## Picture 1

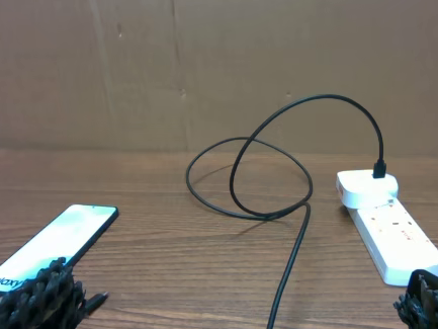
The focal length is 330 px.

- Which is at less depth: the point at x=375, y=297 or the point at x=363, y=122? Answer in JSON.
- {"result": "point at x=375, y=297"}
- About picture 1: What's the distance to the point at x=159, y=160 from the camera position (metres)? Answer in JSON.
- {"result_m": 0.623}
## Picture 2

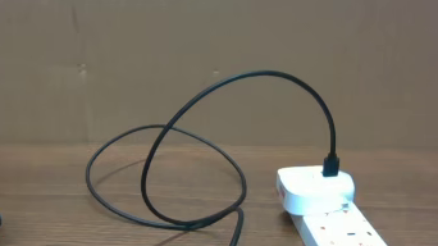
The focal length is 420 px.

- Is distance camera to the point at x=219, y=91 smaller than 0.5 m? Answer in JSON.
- {"result": false}
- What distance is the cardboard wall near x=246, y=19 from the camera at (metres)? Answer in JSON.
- {"result_m": 0.570}
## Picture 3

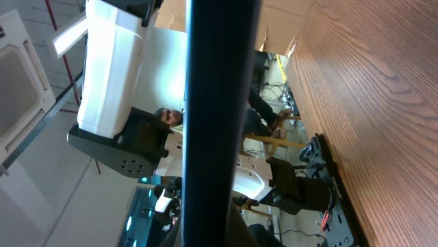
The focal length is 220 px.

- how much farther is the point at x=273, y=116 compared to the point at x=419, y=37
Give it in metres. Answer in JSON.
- {"result_m": 1.953}
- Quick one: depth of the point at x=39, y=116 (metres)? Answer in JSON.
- {"result_m": 2.400}
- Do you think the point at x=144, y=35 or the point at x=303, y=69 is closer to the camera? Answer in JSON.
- {"result": "point at x=144, y=35"}
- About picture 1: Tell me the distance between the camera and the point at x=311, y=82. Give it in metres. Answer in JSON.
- {"result_m": 0.556}
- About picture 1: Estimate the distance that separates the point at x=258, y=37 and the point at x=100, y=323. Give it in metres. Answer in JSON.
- {"result_m": 0.459}
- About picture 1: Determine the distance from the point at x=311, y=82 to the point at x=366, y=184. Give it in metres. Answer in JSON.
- {"result_m": 0.230}
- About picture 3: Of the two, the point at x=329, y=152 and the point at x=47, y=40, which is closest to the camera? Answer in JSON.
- {"result": "point at x=329, y=152"}
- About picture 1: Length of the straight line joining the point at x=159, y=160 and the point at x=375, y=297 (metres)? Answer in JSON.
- {"result_m": 0.435}
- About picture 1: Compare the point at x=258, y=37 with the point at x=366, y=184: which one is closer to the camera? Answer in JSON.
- {"result": "point at x=366, y=184"}
